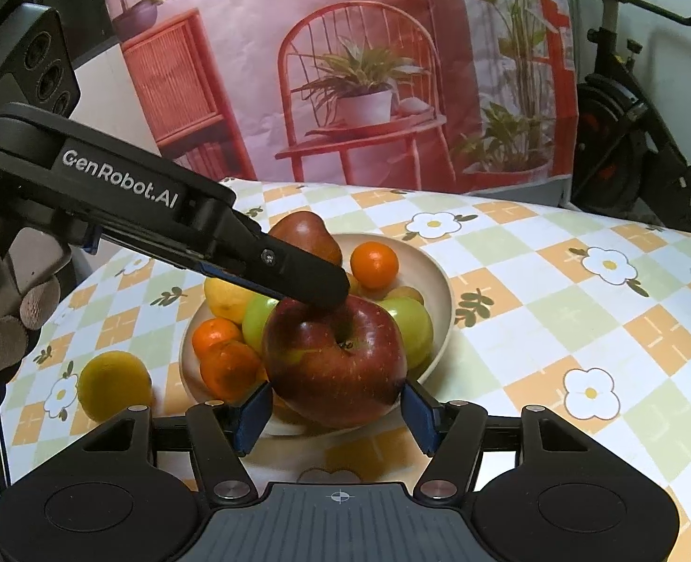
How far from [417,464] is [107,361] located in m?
0.212

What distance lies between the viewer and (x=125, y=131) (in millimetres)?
923

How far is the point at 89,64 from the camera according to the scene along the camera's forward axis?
0.754 meters

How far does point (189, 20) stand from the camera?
575mm

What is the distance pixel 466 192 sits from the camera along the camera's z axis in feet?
3.243

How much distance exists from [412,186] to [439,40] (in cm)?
42.5

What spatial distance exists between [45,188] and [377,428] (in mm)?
186

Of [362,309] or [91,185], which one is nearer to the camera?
[91,185]

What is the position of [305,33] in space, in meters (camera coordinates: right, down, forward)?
(-0.088, -0.578, 0.663)

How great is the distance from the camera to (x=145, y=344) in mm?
286

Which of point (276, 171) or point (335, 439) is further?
point (276, 171)

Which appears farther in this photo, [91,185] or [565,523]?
[91,185]

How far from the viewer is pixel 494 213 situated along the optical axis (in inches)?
13.57

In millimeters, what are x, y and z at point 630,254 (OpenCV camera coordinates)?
(266, -31, 248)

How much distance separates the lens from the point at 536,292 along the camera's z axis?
239mm

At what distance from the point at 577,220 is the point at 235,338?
0.344m

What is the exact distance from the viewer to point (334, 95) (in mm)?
770

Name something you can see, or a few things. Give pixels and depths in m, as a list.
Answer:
- cream bowl [440, 277]: 0.237 m
- red printed backdrop [352, 80]: 0.755 m
- yellow fruit [115, 384]: 0.193 m
